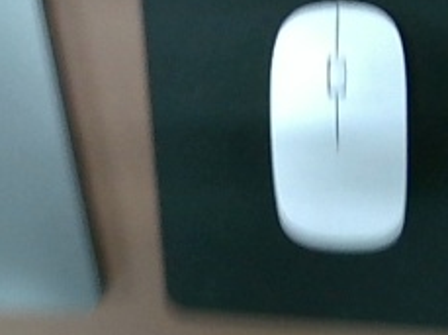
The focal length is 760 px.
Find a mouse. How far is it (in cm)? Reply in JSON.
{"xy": [337, 55], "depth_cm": 32.6}
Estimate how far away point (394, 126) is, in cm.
33.4
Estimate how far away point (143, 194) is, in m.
0.37
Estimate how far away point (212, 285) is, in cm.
38.2
